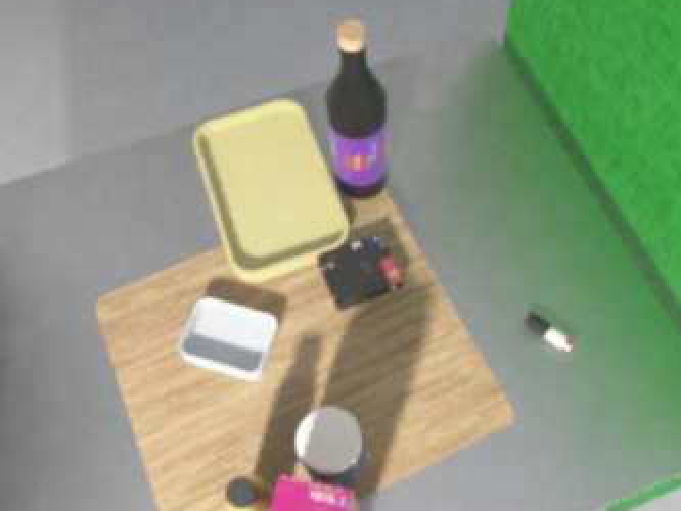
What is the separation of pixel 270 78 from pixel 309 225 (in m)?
1.242

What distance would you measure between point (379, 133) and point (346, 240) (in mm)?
163

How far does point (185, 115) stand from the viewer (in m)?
2.113

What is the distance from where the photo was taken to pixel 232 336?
0.957 meters

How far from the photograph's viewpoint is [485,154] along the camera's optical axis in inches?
41.82

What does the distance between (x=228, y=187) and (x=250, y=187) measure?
33 millimetres

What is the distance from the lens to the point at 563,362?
916 millimetres

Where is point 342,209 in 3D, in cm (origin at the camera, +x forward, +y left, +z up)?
(100.9, -0.3, 6.5)

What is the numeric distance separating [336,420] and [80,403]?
1.171 ft

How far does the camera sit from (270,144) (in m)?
1.090

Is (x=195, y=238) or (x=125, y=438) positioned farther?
(x=195, y=238)

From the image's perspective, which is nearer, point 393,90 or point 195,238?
point 195,238

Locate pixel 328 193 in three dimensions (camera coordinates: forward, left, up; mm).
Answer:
(1045, 18, 91)

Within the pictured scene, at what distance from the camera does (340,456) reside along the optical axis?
0.770 metres

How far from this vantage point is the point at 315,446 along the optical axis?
0.777m

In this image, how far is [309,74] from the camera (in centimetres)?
215.2
